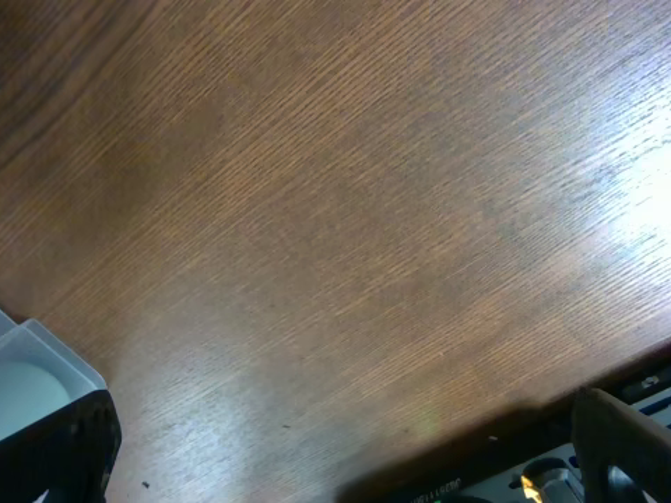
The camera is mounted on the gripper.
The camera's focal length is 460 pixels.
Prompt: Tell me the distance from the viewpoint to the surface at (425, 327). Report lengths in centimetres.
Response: About 27.0 cm from the camera.

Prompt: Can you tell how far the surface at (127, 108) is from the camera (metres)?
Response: Around 0.231 m.

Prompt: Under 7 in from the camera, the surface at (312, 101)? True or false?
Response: False

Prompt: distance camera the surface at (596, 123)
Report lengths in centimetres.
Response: Roughly 21.7 cm.

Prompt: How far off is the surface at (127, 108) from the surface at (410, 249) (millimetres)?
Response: 166 mm

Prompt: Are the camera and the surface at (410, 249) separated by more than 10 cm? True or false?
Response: True

